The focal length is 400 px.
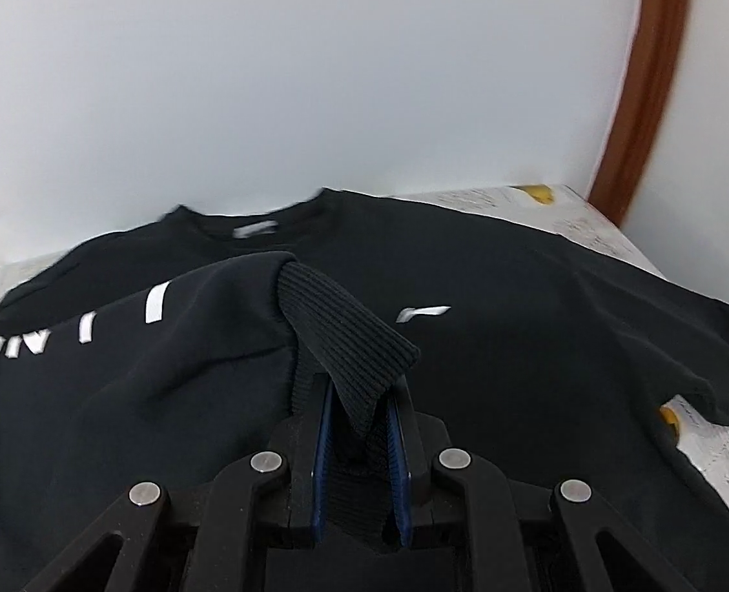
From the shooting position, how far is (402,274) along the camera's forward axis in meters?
0.329

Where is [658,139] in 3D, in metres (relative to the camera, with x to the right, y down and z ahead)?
(0.464, -0.240, 0.458)

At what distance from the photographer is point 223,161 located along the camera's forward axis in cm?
37.7

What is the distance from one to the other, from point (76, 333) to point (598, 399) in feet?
1.197

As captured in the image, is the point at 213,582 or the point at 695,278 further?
the point at 695,278

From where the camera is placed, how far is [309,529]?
0.063 meters

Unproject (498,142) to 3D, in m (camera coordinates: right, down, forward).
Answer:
(0.178, -0.200, 0.471)

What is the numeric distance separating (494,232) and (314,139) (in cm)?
21.2

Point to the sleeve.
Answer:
(118, 345)

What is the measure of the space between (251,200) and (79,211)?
0.203 meters

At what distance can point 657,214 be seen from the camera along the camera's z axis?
49.9cm

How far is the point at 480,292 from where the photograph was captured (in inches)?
12.54

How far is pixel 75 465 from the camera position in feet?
0.539

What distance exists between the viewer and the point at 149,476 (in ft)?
0.566

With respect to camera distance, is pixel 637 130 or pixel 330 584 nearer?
pixel 330 584

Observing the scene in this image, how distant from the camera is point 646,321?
0.293 metres

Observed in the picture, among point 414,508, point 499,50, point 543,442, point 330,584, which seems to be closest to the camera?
point 414,508

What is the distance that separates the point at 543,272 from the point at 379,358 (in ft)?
0.920
